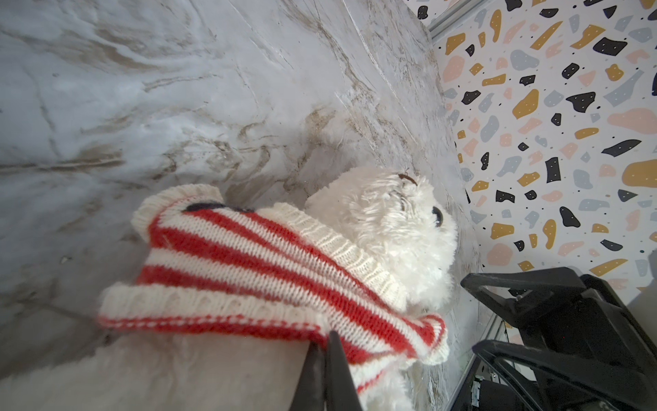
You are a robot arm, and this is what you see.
Question: Suppose the dark eye were carried across to the other side of the gripper. Would the gripper then be to the left of it, as the camera sees it?
Answer: No

Question: A hand reaching in from which edge of the photo is more likely to knock the dark eye, left or right?
Answer: Right

